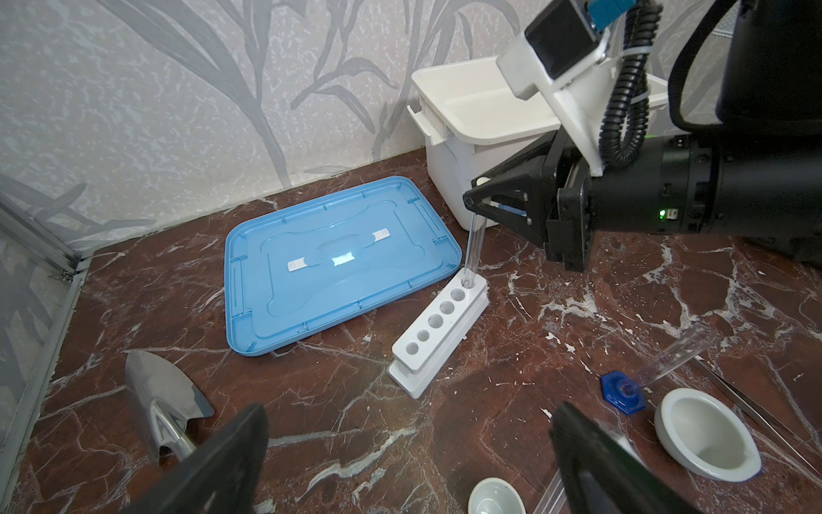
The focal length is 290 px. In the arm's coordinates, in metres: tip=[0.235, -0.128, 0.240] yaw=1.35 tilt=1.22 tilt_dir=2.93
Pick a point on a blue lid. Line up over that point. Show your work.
Blue lid: at (329, 258)
Going straight down, the gripper lands at: (416, 501)
Gap right in the picture ~ -0.128 m
Gap up in the picture ~ 0.283 m
Picture right, in the arm's axes = (cos(yaw), sin(yaw)) = (cos(1.35), sin(1.35)) = (0.219, 0.976)
Picture up, in the arm's axes = (-sin(yaw), cos(yaw)) = (-0.976, 0.219)
Move = gap right * picture right + gap up * picture up = -0.128 * (0.219, 0.976) + 0.283 * (-0.976, 0.219) = (-0.304, -0.063) m
New position = tip + move = (0.235, -0.128) + (-0.304, -0.063) = (-0.069, -0.191) m
Length of the move = sqrt((-0.304)**2 + (-0.063)**2) = 0.310 m
Lined up before moving (within 0.02 m)? 0.310 >= 0.02, so no
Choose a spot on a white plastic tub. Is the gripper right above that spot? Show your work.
White plastic tub: at (463, 150)
Going straight down, the gripper lands at: (416, 501)
Gap right in the picture ~ 0.072 m
Gap up in the picture ~ 0.322 m
Picture right, in the arm's axes = (cos(yaw), sin(yaw)) = (cos(1.35), sin(1.35)) = (0.219, 0.976)
Picture up, in the arm's axes = (-sin(yaw), cos(yaw)) = (-0.976, 0.219)
Move = gap right * picture right + gap up * picture up = 0.072 * (0.219, 0.976) + 0.322 * (-0.976, 0.219) = (-0.299, 0.141) m
New position = tip + move = (0.235, -0.128) + (-0.299, 0.141) = (-0.064, 0.013) m
Length of the move = sqrt((-0.299)**2 + 0.141**2) = 0.331 m
Lined up (within 0.02 m)? 0.331 >= 0.02, so no
